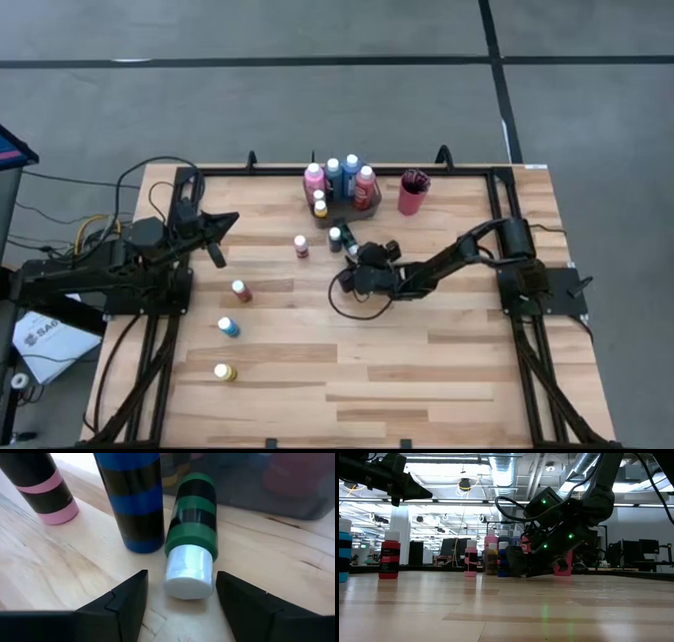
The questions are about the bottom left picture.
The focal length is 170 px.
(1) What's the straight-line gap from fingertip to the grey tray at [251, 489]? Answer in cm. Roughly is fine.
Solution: About 10 cm
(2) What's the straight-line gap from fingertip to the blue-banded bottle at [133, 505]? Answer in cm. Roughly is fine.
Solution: About 5 cm
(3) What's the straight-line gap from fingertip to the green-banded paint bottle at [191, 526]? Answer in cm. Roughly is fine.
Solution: About 3 cm
